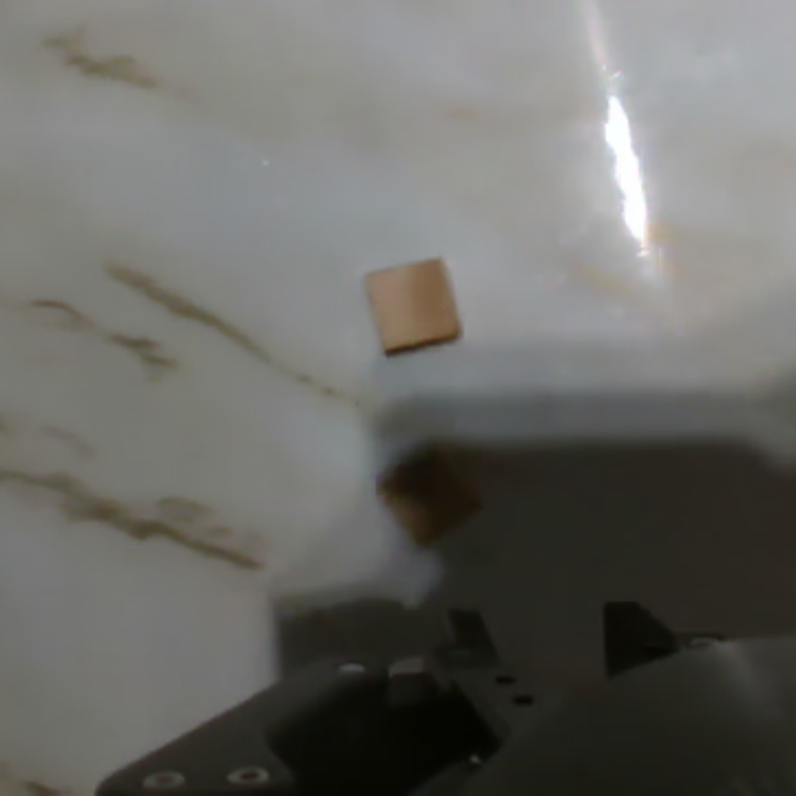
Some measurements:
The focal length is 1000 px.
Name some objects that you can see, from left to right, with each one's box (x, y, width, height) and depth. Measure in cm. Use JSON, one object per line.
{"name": "wooden block", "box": [365, 259, 97, 97], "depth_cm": 24.2}
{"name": "wooden block", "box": [378, 444, 102, 102], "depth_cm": 24.9}

